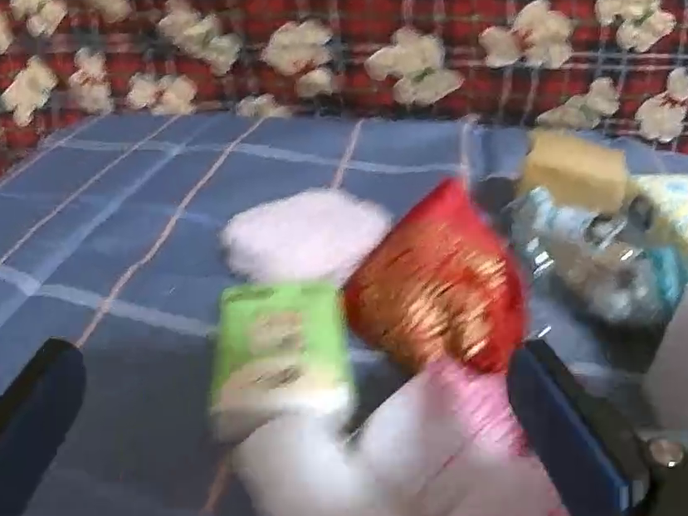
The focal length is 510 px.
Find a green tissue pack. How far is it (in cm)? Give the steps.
Pixel: (280, 355)
Edges: (213, 367), (348, 350)
Apparent span = √((348 − 213)² + (367 − 350)²) = 136 px
Real span ≈ 5.2 cm
Distance = focal length × real span / apparent span = 510 × 5.2 / 136 = 19.5 cm
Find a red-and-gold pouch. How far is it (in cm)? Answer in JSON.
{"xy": [438, 297], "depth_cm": 19.1}
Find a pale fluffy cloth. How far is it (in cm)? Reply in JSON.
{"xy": [301, 235], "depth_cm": 24.3}
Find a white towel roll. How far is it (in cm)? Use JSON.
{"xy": [334, 513], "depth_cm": 12.9}
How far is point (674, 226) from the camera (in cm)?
20.0
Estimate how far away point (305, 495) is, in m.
0.14
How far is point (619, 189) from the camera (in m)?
0.24
